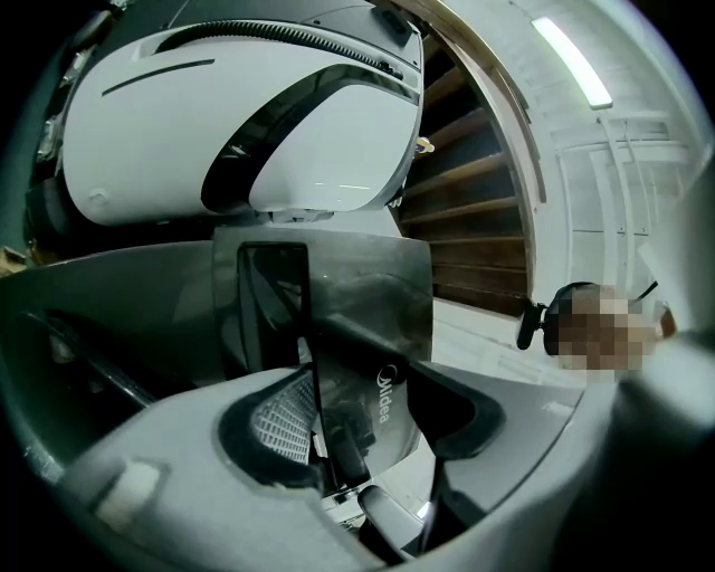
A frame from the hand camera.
Comparing the surface at 497,329 with the surface at 356,318, the object at greater depth is the surface at 497,329.
Comparing the surface at 501,216 and the surface at 459,227, the more distant object is the surface at 459,227.
In camera coordinates, the surface at 432,218 has a depth of one hundred forty-nine centimetres.
